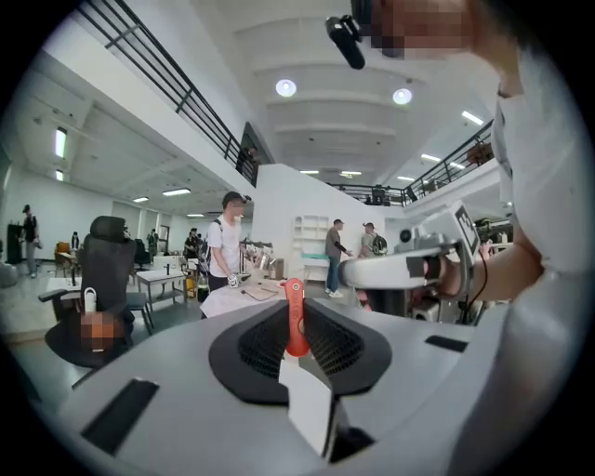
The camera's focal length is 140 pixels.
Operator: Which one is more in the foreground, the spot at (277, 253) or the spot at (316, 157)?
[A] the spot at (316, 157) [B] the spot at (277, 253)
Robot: [B]
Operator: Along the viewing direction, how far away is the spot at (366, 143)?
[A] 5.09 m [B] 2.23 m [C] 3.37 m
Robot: [A]
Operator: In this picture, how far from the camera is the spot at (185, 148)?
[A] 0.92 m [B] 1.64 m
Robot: [B]
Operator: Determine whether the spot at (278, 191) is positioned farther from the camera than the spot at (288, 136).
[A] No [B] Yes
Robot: [A]
